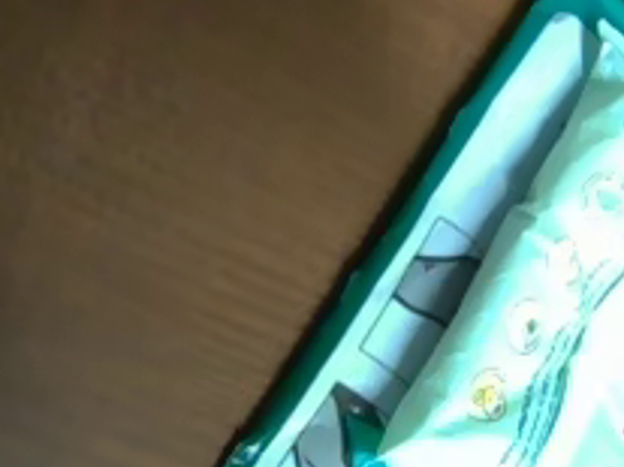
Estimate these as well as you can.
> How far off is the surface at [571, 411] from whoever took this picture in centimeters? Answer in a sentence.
The camera sees the surface at [571, 411] at a depth of 23.6 cm.
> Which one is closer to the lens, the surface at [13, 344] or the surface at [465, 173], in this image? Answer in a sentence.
Of the surface at [13, 344] and the surface at [465, 173], the one in front from the camera's view is the surface at [13, 344].
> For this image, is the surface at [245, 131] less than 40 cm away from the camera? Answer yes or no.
yes
